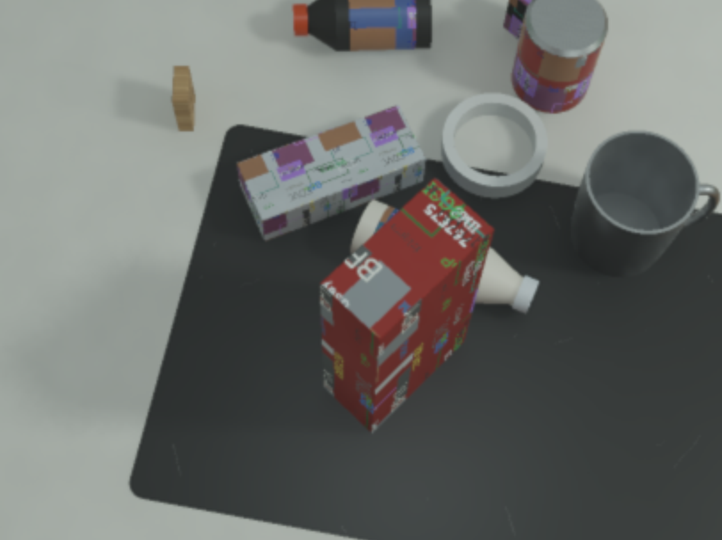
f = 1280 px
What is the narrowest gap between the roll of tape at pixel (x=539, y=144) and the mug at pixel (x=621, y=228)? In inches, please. 1.8 inches
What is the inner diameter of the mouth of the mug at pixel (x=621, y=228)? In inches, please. 3.5 inches
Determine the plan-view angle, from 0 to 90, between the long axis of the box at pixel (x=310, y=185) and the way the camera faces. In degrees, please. 65 deg
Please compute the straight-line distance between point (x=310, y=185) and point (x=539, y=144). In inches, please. 8.5 inches
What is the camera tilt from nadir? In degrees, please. 22 deg
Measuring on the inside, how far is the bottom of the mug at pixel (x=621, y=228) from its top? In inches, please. 4.2 inches
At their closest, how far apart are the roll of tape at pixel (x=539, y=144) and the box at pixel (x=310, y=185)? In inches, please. 1.0 inches
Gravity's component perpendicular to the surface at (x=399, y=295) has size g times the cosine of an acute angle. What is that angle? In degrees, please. 0 deg
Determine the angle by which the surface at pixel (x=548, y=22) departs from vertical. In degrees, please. 90 deg
